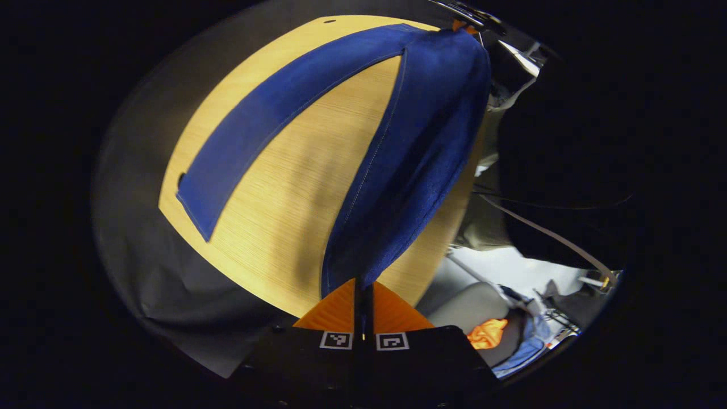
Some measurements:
Q1. I want to know how far the light wooden table at pixel (284, 216) is from the camera.
A1. 21.6 cm

Q2. Work out how far point (373, 145) is from the camera's viewpoint.
A2. 20.8 cm

Q3. The light wooden table at pixel (284, 216) is how far from point (354, 209)?
A3. 9.2 cm

Q4. Point (308, 134) is how far from point (350, 134)?
A4. 5.7 cm

Q5. Checking: how far is point (373, 145) from point (312, 171)?
A5. 8.3 cm

Q6. depth of point (354, 209)
A6. 20.6 cm

